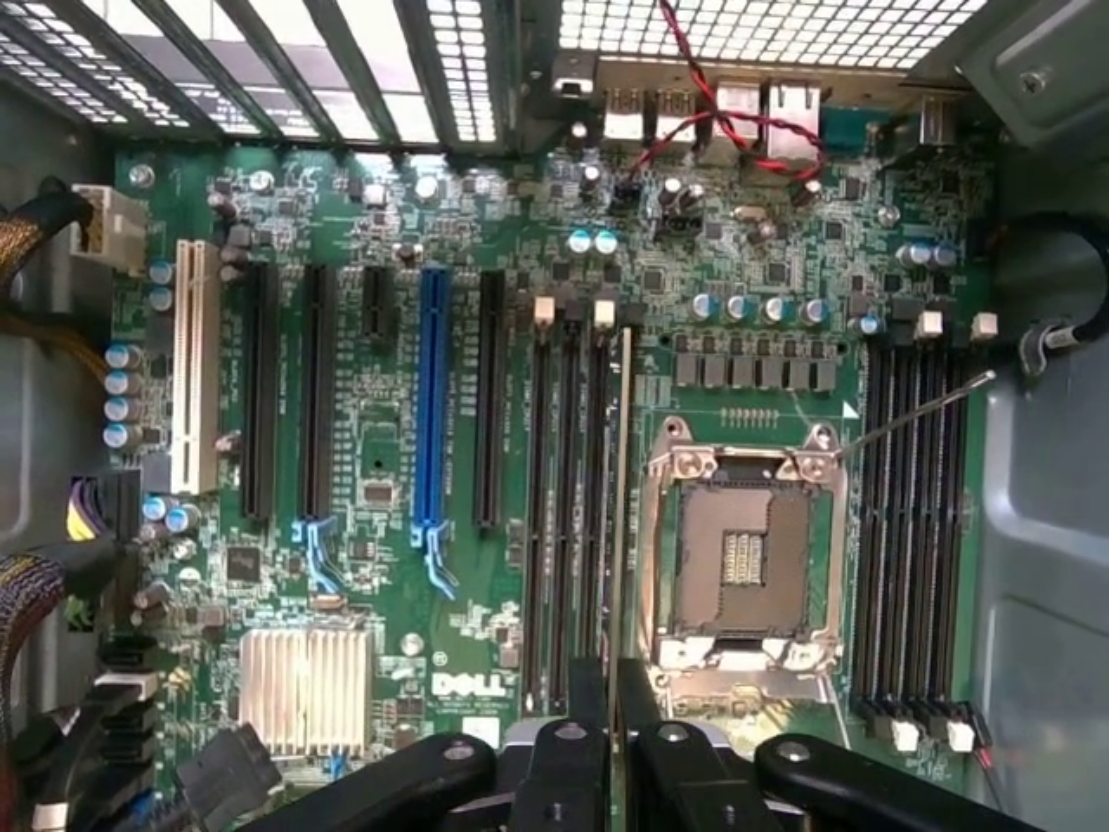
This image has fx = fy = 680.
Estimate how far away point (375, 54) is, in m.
0.179
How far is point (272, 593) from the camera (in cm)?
24.7
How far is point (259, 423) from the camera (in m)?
0.236
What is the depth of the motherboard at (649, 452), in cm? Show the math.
Actual size ≈ 31.9 cm
Edges: (115, 456), (980, 450)
Apparent size = √((980 - 115)² + (456 - 450)²) = 865 px
Depth = focal length × actual size / apparent size = 680 × 31.9 / 865 = 25.1 cm
